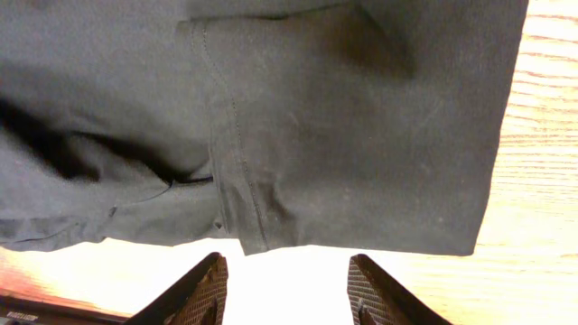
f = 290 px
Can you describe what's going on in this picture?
A piece of dark fabric, which looks like a garment, lies spread out and partly folded on a light wood-grain surface. Two dark gripper fingers reach in from the bottom edge. The lower part of the surface is very brightly lit.
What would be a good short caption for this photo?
A gripper hovers near a crumpled dark cloth on a pale wooden surface.
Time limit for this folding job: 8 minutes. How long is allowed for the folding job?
8 minutes
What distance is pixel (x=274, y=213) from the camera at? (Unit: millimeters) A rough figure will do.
Approx. 226 mm
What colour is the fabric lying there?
Dark grey or black
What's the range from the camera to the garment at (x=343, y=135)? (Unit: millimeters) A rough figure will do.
Approx. 191 mm
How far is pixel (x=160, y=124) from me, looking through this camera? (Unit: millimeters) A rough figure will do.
Approx. 217 mm
